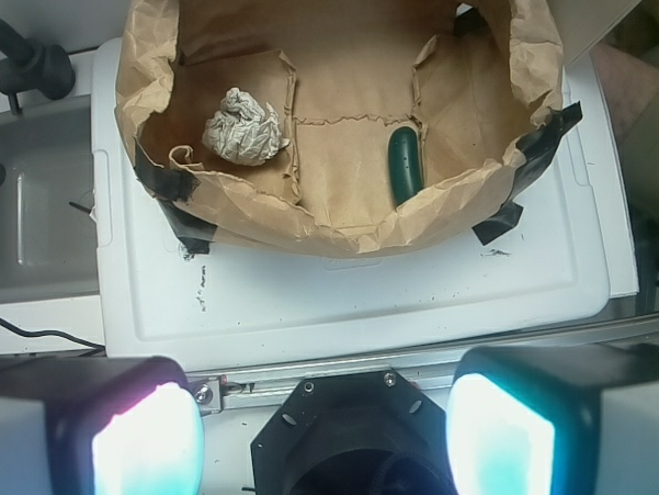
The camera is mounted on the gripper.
Locate a white paper with one point.
<243, 126>
What is the direct line distance between the surface at <259, 418> and the surface at <256, 88>, in millimeters? No need to be exact. Use a full sentence.
The surface at <259, 418> and the surface at <256, 88> sit about 266 mm from each other.
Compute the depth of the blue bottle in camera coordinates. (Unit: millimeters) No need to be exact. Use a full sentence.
I don't see a blue bottle.
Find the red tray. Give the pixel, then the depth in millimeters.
I can't answer that: there isn't a red tray in the photo.
At what distance from the camera does the surface at <141, 130> appear, in millimeters? No need to be exact. Use a full sentence.
Relative to the camera, the surface at <141, 130> sits at a depth of 178 mm.
